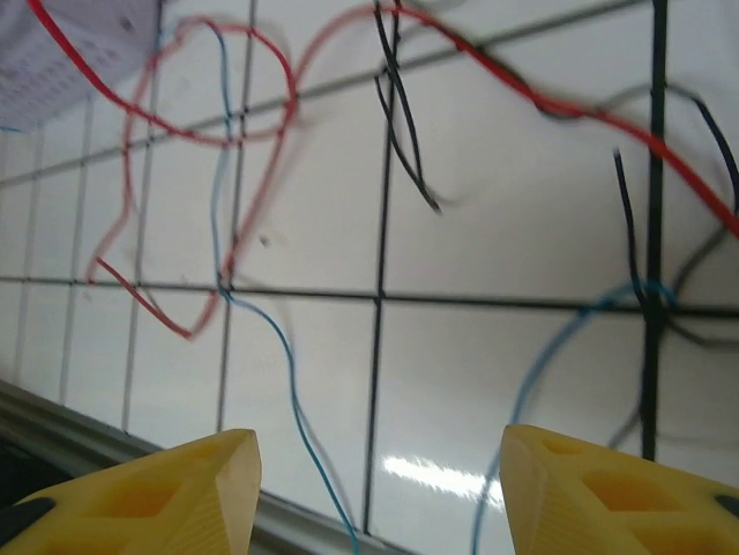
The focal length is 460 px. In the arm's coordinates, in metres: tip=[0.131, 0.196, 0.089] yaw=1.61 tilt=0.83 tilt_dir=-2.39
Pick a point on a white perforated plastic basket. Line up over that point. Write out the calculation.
White perforated plastic basket: pixel (111, 34)
Where the gripper would land: (514, 403)
Gap right in the picture ≈ -0.231 m
Gap up in the picture ≈ 0.221 m
Picture right, in the arm's axes = (cos(yaw), sin(yaw)) = (cos(1.61), sin(1.61)) = (-0.039, 0.999)
Picture up, in the arm's axes = (-sin(yaw), cos(yaw)) = (-0.999, -0.039)
Move = gap right * picture right + gap up * picture up = -0.231 * (-0.039, 0.999) + 0.221 * (-0.999, -0.039) = (-0.212, -0.239) m
Target = tip + move = (0.131, 0.196) + (-0.212, -0.239) = (-0.081, -0.043) m
Distance to move = sqrt((-0.212)^2 + (-0.239)^2) = 0.319 m
Lined up before the move (within 0.02 m)? 0.319 >= 0.02, so no
